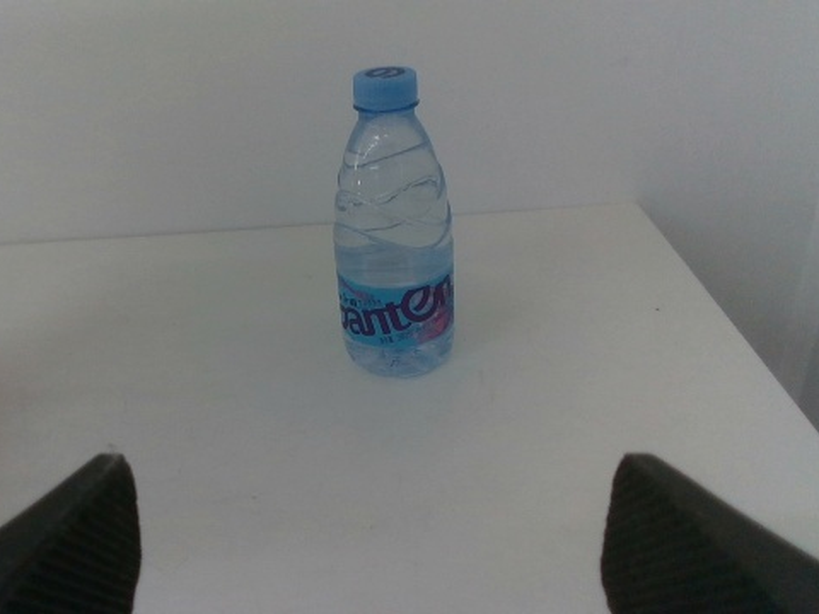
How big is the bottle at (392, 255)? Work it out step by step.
Actual size ≈ 16.5 cm
Endpoints: (388, 67), (395, 375)
Size in the image = √((395 − 388)² + (375 − 67)²) = 308 px
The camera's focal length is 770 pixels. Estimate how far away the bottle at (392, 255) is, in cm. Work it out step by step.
Distance from the camera = focal length × actual size / size in the image = 770 × 16.5 / 308 = 41.2 cm
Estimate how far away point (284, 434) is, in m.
0.405
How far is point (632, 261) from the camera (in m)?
0.545
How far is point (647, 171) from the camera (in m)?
0.621
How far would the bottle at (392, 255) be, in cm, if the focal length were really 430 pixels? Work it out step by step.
Distance from the camera = focal length × actual size / size in the image = 430 × 16.5 / 308 = 23.0 cm
